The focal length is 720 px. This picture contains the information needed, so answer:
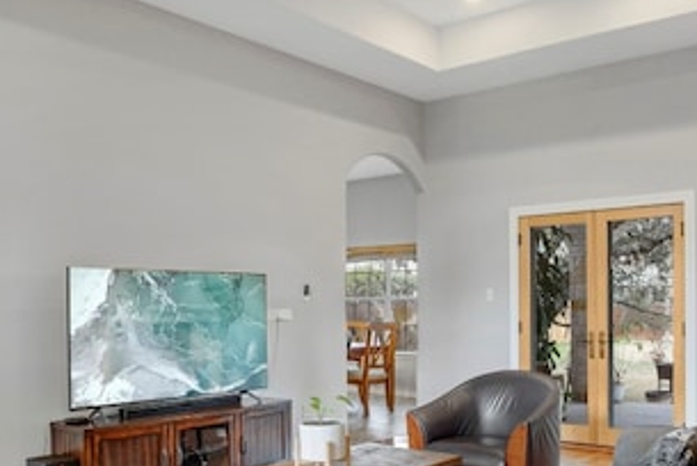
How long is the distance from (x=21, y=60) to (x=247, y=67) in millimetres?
1614

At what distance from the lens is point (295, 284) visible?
575 cm

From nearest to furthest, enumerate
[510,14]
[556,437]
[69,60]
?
[556,437]
[69,60]
[510,14]

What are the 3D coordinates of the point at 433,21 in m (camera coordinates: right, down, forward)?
(0.71, -1.70, 6.02)

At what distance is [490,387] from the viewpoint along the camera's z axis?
14.4 ft

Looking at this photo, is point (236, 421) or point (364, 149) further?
point (364, 149)

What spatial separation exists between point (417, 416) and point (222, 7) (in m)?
2.95

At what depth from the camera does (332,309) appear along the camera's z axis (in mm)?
6002

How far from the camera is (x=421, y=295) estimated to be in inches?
274

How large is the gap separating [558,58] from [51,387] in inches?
170

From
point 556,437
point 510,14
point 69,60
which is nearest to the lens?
point 556,437

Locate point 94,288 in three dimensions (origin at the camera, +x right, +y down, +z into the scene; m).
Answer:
(-1.43, 0.34, 4.33)

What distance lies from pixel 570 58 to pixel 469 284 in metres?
2.16

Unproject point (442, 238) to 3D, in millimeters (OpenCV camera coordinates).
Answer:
(919, 63, 6898)

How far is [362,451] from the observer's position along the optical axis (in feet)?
11.4

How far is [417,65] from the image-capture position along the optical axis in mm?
5990

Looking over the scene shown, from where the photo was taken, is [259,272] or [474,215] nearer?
[259,272]

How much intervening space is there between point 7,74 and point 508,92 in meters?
3.97

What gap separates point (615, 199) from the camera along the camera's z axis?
19.0 ft

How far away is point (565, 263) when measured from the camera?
6.08 meters

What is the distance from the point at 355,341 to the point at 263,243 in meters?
3.66

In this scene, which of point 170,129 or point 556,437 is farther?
point 170,129

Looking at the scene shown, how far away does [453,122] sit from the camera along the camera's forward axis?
6892 millimetres
